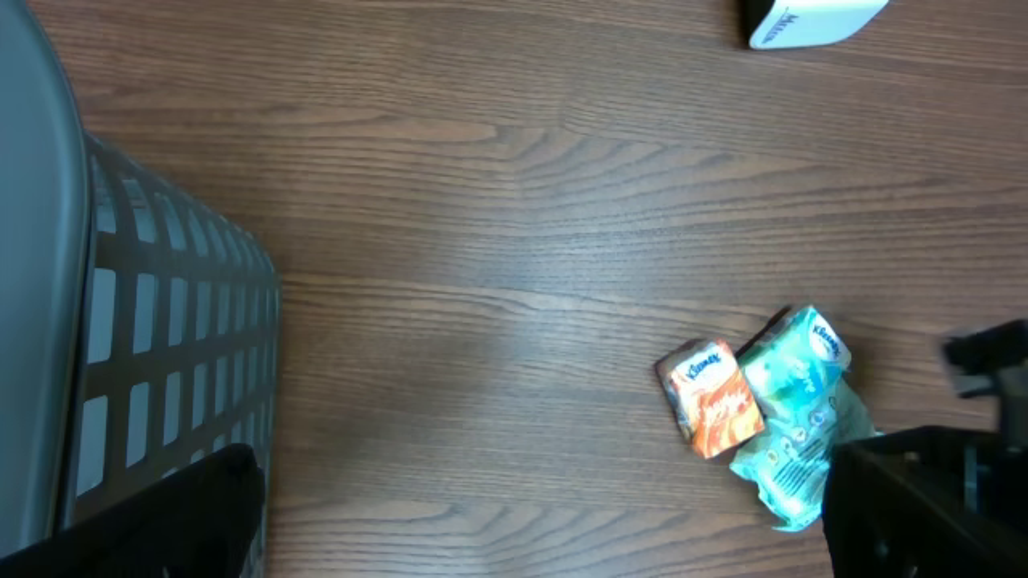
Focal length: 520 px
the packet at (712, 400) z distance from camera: 14.8 inches
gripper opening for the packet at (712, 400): 2.2 inches
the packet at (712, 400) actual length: 3.1 inches
